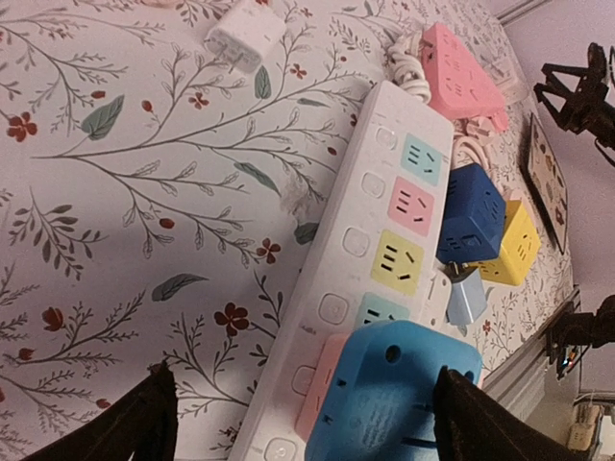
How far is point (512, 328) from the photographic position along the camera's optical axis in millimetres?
349

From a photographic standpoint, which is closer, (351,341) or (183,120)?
(351,341)

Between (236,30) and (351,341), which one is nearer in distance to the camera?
(351,341)

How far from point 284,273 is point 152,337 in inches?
3.42

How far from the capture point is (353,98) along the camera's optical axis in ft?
0.848

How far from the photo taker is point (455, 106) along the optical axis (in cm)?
29.2

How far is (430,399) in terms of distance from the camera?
9.1 cm

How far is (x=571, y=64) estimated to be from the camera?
0.551m

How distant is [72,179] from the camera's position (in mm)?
141

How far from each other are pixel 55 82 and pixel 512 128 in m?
0.606

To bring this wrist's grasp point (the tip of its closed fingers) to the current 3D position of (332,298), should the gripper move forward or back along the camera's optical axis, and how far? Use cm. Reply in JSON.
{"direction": "forward", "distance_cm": 8.2}

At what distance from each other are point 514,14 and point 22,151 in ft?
3.376

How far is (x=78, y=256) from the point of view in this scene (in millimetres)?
137

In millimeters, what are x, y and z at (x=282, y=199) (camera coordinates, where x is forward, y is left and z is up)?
(206, 14, 17)

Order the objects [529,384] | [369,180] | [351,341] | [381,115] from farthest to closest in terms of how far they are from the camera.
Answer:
[529,384]
[381,115]
[369,180]
[351,341]

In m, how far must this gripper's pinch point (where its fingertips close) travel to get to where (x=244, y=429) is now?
0.081

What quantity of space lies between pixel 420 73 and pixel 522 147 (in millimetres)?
350

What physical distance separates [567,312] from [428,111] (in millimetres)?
523

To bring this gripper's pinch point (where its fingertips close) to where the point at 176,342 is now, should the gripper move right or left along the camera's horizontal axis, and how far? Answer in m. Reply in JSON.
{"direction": "left", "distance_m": 0.068}

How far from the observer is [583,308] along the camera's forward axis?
58.6 centimetres

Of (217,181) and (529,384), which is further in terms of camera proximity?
(529,384)

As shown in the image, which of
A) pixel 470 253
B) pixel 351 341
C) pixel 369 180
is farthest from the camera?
pixel 470 253

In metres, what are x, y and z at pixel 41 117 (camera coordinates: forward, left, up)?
(0.133, 0.145, 0.060)

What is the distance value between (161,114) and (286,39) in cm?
12.5

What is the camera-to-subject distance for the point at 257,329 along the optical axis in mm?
182

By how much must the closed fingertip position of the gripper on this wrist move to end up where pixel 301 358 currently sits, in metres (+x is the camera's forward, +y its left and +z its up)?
(0.065, 0.002, -0.016)

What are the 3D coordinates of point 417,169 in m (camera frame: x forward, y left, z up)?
(0.222, -0.081, 0.040)
